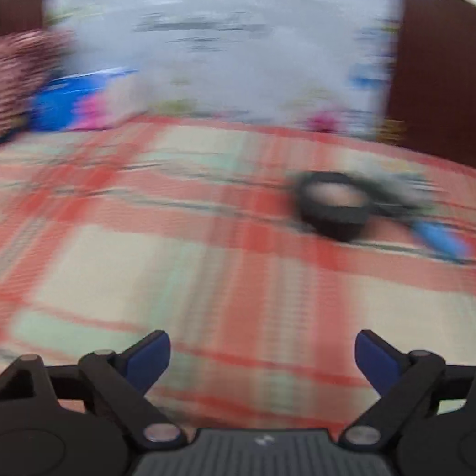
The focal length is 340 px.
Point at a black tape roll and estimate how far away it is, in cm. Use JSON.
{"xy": [340, 216], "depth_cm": 25.3}
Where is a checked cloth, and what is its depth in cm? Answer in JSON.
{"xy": [61, 247], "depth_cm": 21.2}
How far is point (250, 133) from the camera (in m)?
0.384
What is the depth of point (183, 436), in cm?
5.9
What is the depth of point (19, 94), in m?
0.306
